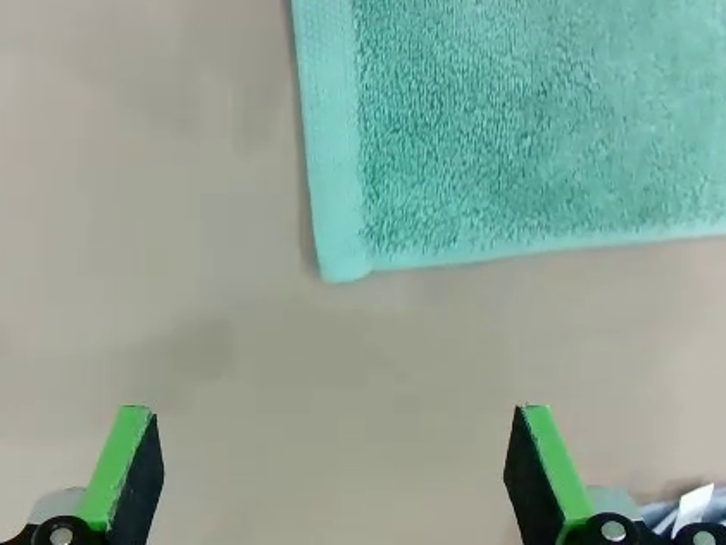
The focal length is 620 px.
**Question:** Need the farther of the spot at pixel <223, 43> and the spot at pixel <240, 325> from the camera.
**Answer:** the spot at pixel <240, 325>

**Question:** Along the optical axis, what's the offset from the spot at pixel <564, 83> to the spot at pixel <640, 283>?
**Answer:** 1.7 inches

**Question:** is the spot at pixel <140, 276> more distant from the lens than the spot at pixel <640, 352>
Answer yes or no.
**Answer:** no

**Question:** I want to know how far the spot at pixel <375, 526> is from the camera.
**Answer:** 11.3 inches

